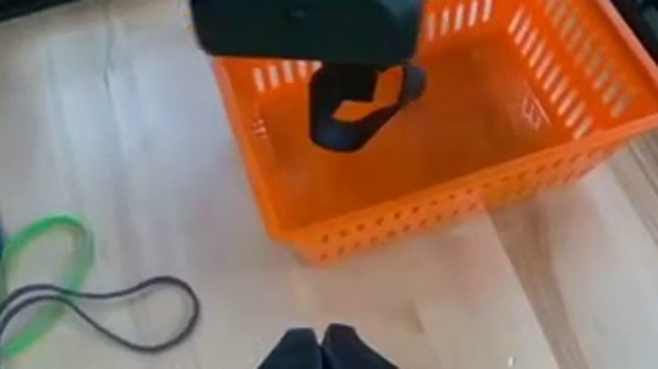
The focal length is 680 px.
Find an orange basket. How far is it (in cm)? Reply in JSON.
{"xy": [549, 88], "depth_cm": 29.5}
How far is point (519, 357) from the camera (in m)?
0.260
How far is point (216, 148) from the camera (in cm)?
31.6
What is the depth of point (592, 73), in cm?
26.8
